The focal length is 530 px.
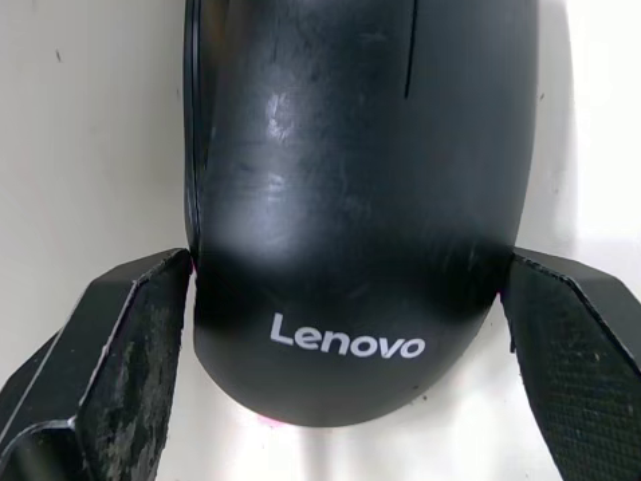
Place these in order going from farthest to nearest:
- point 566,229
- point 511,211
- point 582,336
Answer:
point 566,229, point 511,211, point 582,336

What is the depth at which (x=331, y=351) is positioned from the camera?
89 mm

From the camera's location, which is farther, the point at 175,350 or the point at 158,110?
the point at 158,110

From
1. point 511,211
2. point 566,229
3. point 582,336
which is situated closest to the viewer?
point 582,336

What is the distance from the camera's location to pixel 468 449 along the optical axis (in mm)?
114

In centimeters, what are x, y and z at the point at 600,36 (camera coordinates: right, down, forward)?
(6.4, -4.7, 12.3)

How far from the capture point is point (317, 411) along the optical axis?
97mm

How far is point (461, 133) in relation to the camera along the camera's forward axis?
0.090m

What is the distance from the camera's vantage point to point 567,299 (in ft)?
0.255

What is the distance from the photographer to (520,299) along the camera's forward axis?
0.095 m

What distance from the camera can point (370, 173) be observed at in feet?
0.280

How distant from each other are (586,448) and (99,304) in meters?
0.069

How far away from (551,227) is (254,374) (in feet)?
0.237

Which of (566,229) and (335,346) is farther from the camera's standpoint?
(566,229)

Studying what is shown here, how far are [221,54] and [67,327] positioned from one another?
5.5cm

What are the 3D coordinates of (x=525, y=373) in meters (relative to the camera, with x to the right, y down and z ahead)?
(0.036, 0.023, 0.094)

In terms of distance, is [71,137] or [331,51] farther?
[71,137]

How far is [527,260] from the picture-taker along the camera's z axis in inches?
3.67

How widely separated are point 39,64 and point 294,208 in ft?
0.265

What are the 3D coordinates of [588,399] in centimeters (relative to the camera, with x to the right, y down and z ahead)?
(3.6, 2.2, 7.3)

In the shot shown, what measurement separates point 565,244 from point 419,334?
0.048 metres

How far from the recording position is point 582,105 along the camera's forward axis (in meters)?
0.121

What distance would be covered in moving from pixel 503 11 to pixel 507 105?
1.6 centimetres
